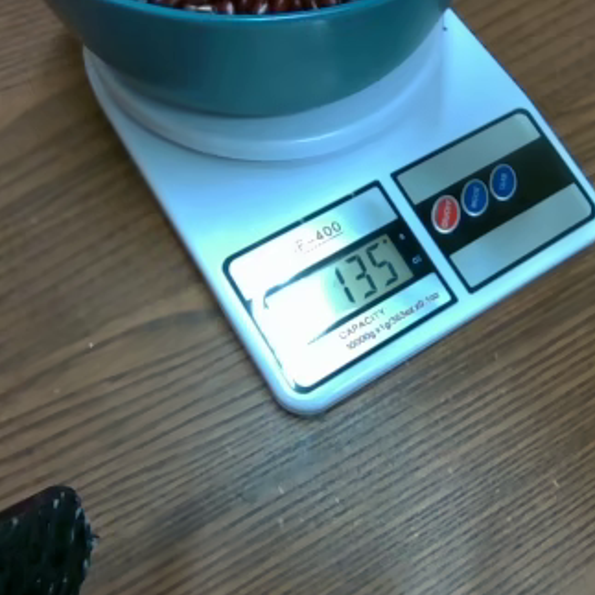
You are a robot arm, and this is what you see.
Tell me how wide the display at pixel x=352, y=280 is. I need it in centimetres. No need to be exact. 2
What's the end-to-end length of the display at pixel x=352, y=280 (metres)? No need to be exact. 0.05
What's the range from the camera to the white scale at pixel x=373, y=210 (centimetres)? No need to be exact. 23
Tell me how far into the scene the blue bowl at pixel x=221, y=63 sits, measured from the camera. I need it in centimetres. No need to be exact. 17
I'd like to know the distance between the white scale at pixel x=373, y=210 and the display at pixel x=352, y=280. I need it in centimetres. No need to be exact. 3
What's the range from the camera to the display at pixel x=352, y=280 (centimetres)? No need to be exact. 22
